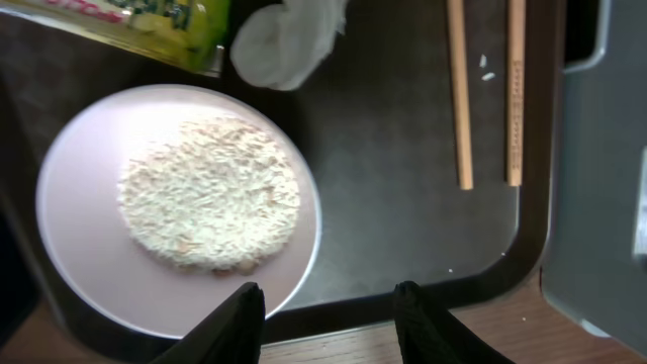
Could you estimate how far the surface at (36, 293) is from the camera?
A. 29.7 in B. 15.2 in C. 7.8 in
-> C
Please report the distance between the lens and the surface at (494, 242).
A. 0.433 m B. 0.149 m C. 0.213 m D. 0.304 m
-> C
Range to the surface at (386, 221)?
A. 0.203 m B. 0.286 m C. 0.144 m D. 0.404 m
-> A
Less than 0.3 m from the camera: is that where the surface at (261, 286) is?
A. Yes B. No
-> A
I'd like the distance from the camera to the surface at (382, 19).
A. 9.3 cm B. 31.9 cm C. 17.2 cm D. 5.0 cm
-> C
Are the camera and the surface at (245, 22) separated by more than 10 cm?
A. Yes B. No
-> A
